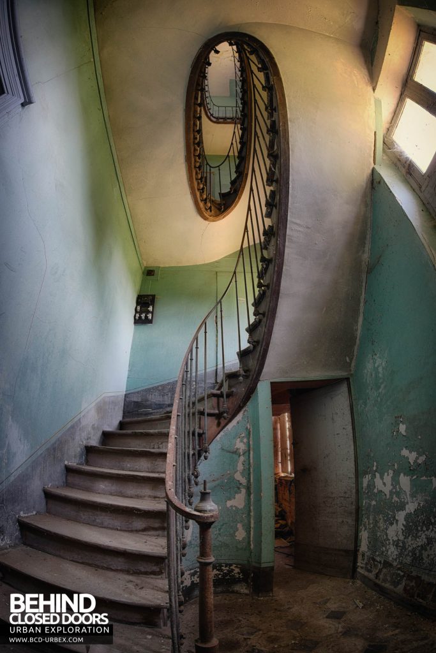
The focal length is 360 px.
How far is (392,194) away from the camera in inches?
122

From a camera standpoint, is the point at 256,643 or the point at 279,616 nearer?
the point at 256,643

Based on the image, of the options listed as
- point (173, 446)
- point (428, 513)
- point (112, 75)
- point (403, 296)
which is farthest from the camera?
point (112, 75)

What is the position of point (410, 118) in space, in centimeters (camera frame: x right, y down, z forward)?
(173, -187, 326)

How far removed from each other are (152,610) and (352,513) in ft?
7.06

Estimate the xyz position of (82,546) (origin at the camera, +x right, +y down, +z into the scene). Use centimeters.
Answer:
(-84, 136, 225)

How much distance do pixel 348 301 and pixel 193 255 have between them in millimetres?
2756

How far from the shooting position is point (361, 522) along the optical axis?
3.23 m

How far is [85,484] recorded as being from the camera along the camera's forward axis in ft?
9.46

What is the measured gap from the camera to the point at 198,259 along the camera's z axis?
5.60 metres

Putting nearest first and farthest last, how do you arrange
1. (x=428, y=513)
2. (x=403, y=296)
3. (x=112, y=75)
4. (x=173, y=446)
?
(x=173, y=446) → (x=428, y=513) → (x=403, y=296) → (x=112, y=75)

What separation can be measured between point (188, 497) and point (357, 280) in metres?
2.42

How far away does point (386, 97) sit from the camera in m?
3.39

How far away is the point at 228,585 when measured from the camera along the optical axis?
3.18m

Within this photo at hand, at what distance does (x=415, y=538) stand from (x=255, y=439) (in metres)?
1.43

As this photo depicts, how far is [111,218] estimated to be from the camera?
4.00m

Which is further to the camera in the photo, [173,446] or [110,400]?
[110,400]

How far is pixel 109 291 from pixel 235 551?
2.88 meters

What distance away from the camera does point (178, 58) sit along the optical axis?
12.0 ft

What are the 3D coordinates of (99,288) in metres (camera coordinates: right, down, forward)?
(-1.20, -0.39, 3.70)

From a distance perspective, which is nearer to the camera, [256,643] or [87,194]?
[256,643]

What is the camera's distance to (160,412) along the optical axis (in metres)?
4.43

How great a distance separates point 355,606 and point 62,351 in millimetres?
2939
